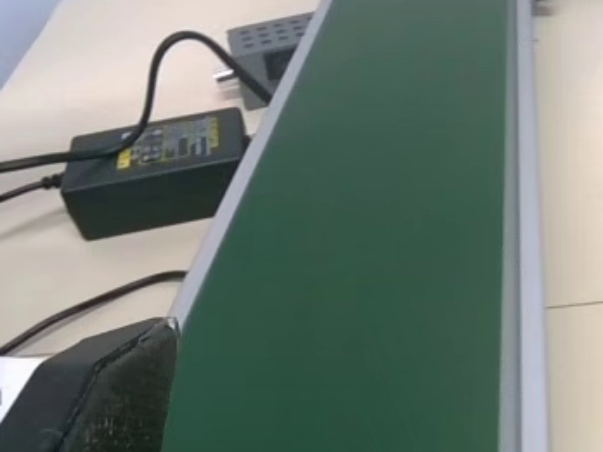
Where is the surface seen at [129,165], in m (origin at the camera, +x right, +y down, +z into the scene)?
(-0.083, -0.029, 0.341)

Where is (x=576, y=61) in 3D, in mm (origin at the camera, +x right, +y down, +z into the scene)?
(160, -96, 394)

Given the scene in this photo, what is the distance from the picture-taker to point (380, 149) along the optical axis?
226mm

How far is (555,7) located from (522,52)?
0.714 feet

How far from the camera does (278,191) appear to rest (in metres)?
0.22

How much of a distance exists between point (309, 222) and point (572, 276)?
12.3 cm

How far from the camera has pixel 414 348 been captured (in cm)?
15.8

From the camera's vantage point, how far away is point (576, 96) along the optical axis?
0.36 m

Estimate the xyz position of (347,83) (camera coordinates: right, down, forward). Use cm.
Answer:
(1.8, -5.4, 26.7)

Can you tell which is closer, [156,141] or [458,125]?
[458,125]

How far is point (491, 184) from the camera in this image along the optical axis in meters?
0.20

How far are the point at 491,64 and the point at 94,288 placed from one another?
7.86 inches

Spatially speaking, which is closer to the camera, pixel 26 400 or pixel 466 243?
pixel 26 400

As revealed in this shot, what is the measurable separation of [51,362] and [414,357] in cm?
9.5

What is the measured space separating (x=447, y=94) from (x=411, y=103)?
14 millimetres

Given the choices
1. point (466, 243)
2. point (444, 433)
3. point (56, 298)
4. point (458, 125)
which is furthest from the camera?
point (56, 298)

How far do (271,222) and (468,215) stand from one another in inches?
2.28

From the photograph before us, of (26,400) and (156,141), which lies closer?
(26,400)

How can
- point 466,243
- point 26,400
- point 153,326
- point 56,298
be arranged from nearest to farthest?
point 26,400 → point 153,326 → point 466,243 → point 56,298

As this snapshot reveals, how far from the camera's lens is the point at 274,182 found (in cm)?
22.3

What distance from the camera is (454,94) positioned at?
0.810ft

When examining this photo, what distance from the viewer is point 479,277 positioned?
0.565ft

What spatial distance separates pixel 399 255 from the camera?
7.24 inches
